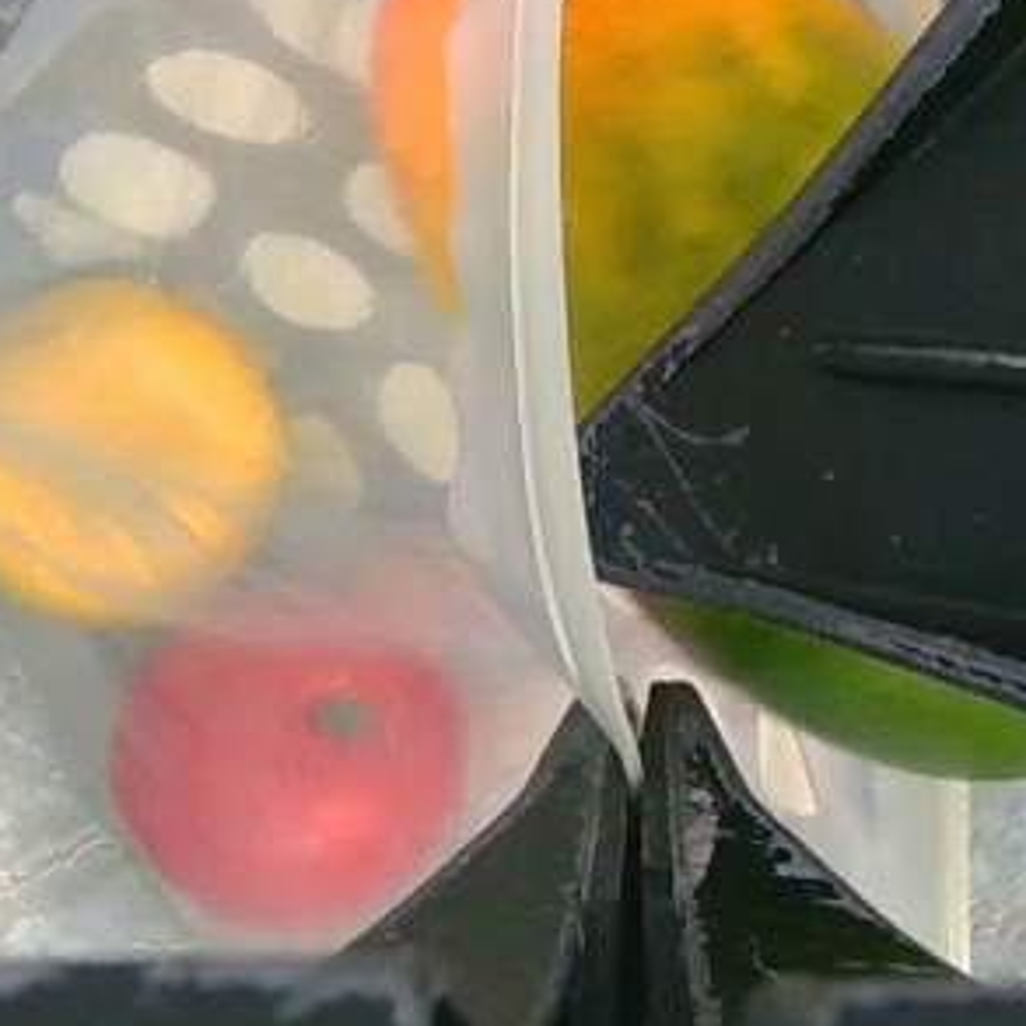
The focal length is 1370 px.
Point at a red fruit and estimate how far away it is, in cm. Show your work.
Pixel: (281, 772)
Endpoints: (118, 730), (450, 819)
Size in pixels = sqrt((450 - 118)^2 + (819 - 730)^2) = 344 px
Real size: about 8.6 cm
Depth = focal length * real size / size in pixels = 1370 * 8.6 / 344 = 34.2 cm
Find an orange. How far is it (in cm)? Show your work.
Pixel: (50, 428)
Endpoints: (15, 309), (195, 597)
Size in pixels = sqrt((195 - 15)^2 + (597 - 309)^2) = 340 px
Real size: about 7.9 cm
Depth = focal length * real size / size in pixels = 1370 * 7.9 / 340 = 31.8 cm
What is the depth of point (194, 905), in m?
0.348
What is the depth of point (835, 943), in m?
0.080
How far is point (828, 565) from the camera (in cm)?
11.8
